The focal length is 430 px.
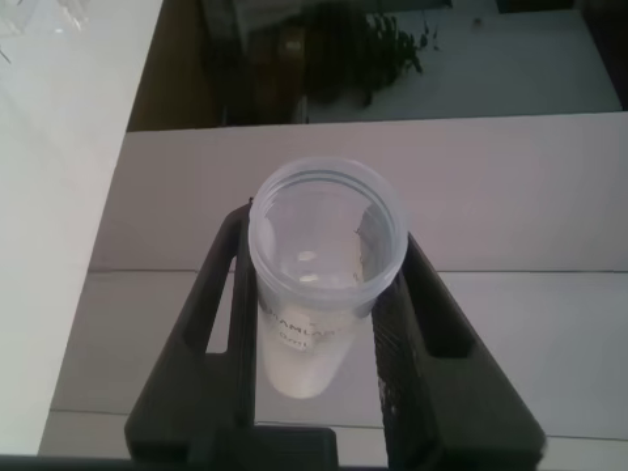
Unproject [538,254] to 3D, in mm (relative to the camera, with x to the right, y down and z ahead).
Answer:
(575, 50, 1145)

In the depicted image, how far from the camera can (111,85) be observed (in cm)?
38.2

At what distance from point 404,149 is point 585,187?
1.471 ft

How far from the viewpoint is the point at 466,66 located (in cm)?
366.3

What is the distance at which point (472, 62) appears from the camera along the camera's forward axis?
3.677 metres

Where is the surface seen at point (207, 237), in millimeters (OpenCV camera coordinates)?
(-305, 6, 1189)

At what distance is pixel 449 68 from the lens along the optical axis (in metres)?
3.671

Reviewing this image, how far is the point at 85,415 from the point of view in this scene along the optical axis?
974mm

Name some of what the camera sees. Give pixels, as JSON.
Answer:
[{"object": "clear test tube", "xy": [319, 278]}]

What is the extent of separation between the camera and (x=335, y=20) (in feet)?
11.484

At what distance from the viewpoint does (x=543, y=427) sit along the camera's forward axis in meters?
1.021

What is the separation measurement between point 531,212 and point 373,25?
3053mm

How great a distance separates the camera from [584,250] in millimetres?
1136

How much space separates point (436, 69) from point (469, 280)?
117.66 inches

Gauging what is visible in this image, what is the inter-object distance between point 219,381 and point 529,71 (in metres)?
4.114

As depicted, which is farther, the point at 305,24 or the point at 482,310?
the point at 305,24

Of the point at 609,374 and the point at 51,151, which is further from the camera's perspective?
the point at 609,374
